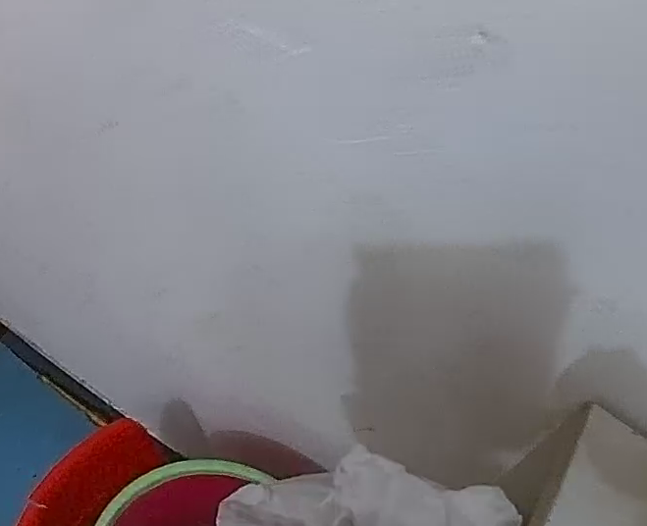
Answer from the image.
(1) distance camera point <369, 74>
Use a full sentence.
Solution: Relative to the camera, point <369, 74> sits at a depth of 0.330 m.
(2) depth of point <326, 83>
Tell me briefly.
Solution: Judging by eye, point <326, 83> is 0.351 m from the camera.
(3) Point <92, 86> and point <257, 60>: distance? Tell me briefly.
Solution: The distance from point <92, 86> to point <257, 60> is 0.184 m.
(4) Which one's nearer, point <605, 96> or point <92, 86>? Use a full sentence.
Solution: The nearer to the camera, of point <605, 96> and point <92, 86>, is point <605, 96>.
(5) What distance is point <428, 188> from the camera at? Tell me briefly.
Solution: The camera is separated from point <428, 188> by 0.359 m.
